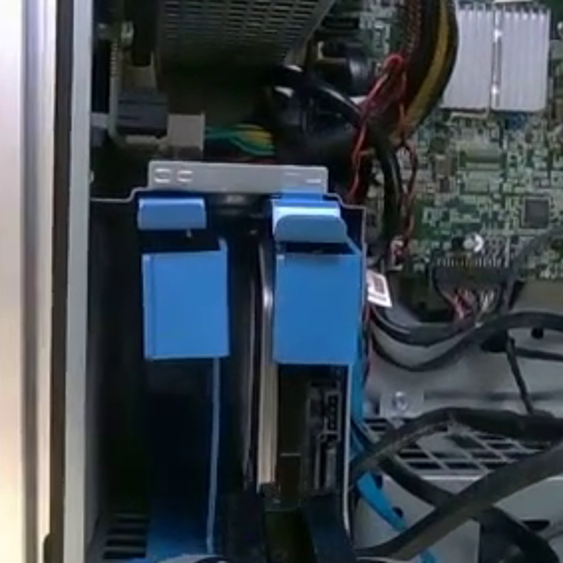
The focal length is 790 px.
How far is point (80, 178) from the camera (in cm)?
18.0
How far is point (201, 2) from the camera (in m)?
0.228
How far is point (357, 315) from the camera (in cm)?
18.8
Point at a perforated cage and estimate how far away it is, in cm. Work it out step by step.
Position in the image: (237, 4)
Edges: (160, 1), (329, 7)
Span in the image = √((329 - 160)² + (7 - 1)²) = 169 px
Physical span ≈ 4.9 cm
Depth = focal length × physical span / span in the image = 790 × 4.9 / 169 = 22.9 cm
